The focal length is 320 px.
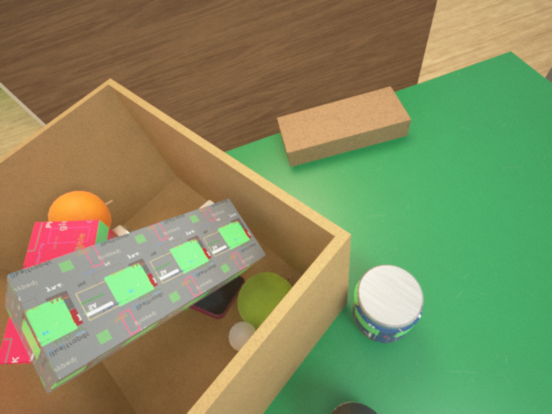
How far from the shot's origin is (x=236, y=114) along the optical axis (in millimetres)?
913

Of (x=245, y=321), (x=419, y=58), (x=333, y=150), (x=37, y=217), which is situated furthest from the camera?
(x=419, y=58)

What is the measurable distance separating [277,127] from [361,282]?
72.7 cm

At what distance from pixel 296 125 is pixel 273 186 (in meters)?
0.313

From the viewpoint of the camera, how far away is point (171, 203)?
23.26 inches

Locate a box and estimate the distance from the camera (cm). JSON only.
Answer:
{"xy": [343, 126], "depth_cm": 56.4}

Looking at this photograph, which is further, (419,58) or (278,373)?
(419,58)

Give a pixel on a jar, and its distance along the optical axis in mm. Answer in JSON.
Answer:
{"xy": [387, 303], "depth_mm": 347}

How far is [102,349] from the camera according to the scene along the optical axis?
0.725 feet

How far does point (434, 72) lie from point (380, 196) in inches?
59.78

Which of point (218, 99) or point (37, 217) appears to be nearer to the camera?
point (37, 217)

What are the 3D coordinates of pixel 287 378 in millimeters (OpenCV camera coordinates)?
(14, 214, 400)

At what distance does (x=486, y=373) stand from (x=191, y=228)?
1.256 feet

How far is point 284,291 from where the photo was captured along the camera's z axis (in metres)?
0.398

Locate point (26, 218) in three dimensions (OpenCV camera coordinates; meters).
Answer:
(-0.351, 0.016, 0.450)

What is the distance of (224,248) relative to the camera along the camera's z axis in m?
0.326

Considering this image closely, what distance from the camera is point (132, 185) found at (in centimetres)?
55.5

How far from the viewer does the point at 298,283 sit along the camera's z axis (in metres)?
0.250

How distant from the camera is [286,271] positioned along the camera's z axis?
0.485 m
